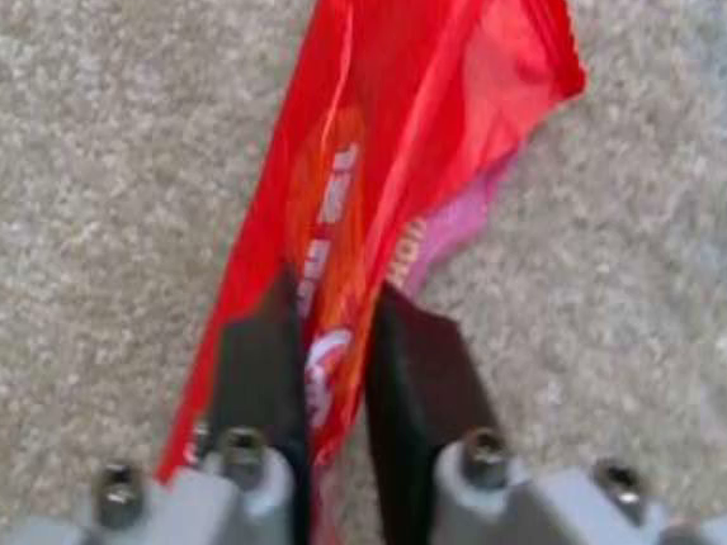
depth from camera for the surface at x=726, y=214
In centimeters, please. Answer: approximately 14 centimeters
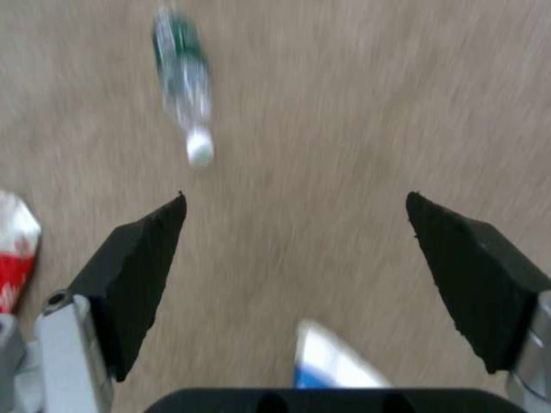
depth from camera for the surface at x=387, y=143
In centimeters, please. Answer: approximately 27 centimeters
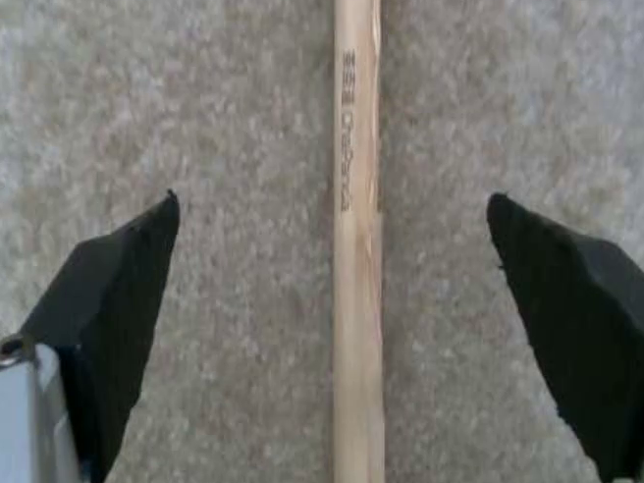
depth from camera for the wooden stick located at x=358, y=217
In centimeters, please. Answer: approximately 14 centimeters
